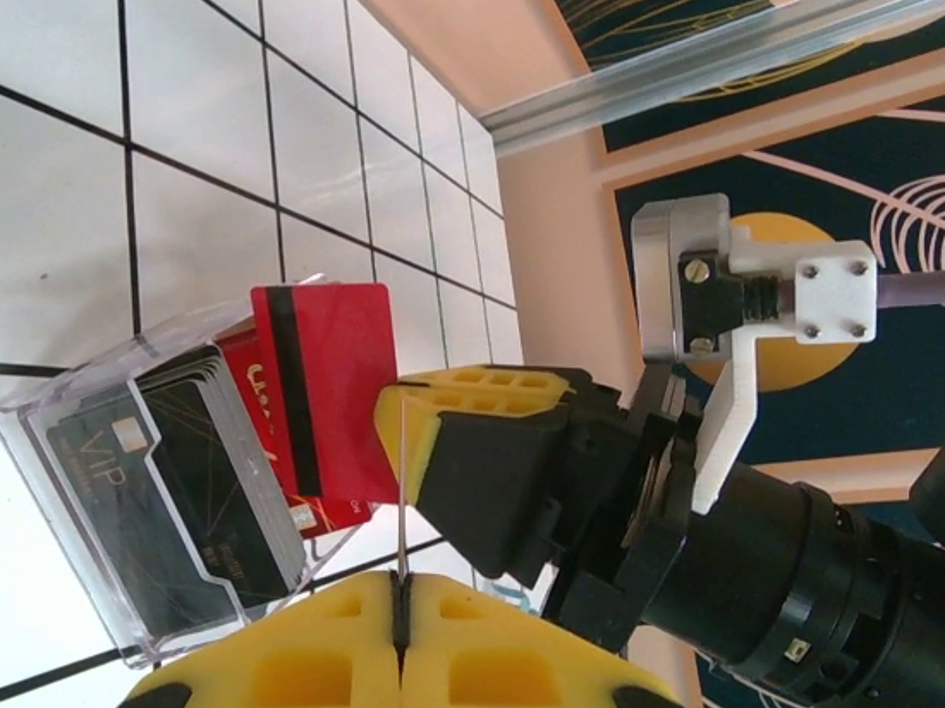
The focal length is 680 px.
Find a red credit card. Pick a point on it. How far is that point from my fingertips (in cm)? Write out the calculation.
Where the fingertips would meet: at (402, 608), depth: about 9.4 cm
Red credit card: at (323, 332), depth: about 24.6 cm
Ahead = object depth - fingertip depth = 24.6 - 9.4 = 15.2 cm
Right of the fingertips: about -2.6 cm
Down from the fingertips: about -4.5 cm
Total distance = sqrt(ahead^2 + right^2 + down^2) = sqrt(15.2^2 + (-2.6)^2 + (-4.5)^2) = 16.1 cm
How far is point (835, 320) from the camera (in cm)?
15.3
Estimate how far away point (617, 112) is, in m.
0.735
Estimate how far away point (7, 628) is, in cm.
20.9
